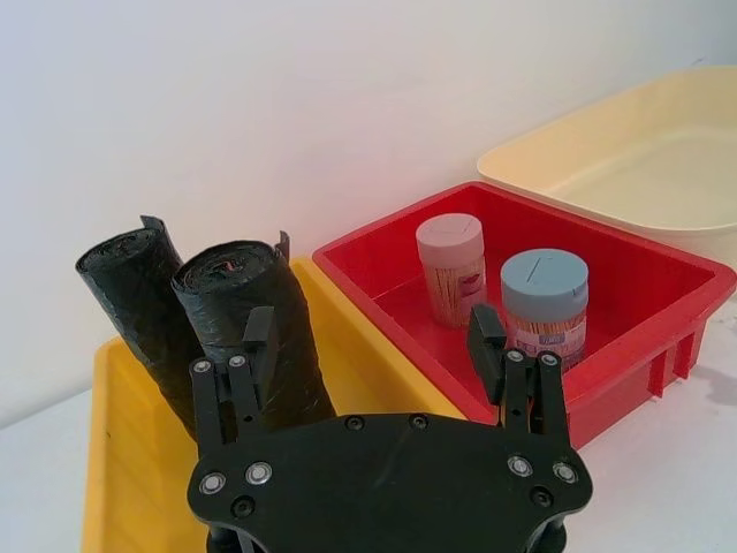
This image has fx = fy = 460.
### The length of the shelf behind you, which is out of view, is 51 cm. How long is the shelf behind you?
The shelf behind me is 51 cm long.

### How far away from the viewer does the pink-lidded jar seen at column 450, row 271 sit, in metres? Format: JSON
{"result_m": 0.338}

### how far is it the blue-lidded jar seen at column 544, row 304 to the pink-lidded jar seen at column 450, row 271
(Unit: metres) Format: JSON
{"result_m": 0.092}

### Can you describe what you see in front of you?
I see my black gripper in front of a yellow bin holding two black rolls, a red bin holding two lidded jars of thin sticks, and a cream bin that looks empty, all on a white surface by a pale wall.

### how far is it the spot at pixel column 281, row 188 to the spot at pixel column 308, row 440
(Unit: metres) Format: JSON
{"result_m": 0.362}

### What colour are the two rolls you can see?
The two rolls are black.

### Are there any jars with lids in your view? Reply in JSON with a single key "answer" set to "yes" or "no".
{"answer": "yes"}

